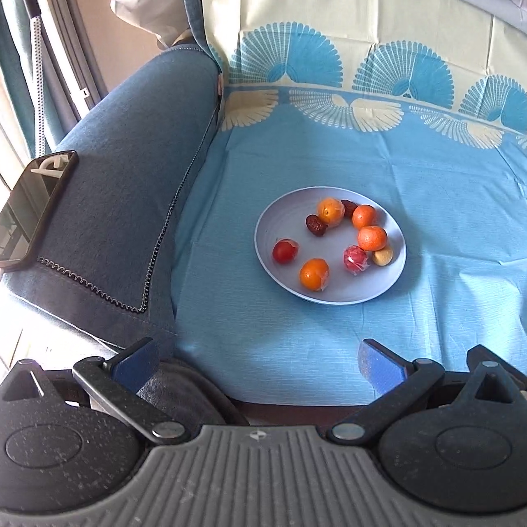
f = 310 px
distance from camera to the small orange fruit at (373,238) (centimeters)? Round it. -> about 35 cm
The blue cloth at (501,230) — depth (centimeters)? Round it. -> about 40 cm
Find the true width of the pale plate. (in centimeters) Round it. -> about 20 cm
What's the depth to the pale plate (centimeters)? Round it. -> about 41 cm
